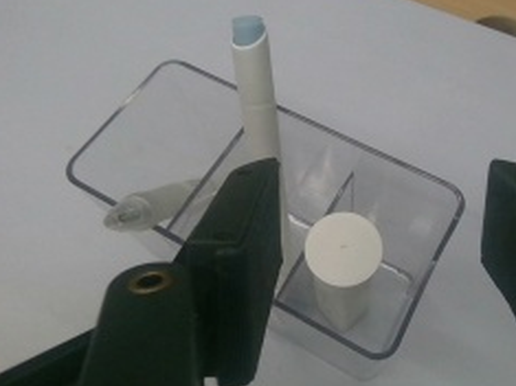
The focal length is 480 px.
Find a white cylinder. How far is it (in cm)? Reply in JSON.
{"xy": [345, 253], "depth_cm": 16.0}
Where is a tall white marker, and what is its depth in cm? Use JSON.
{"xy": [258, 91], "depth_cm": 16.2}
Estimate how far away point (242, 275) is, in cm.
7.0
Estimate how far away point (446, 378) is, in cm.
22.5
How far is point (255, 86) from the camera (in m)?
0.161
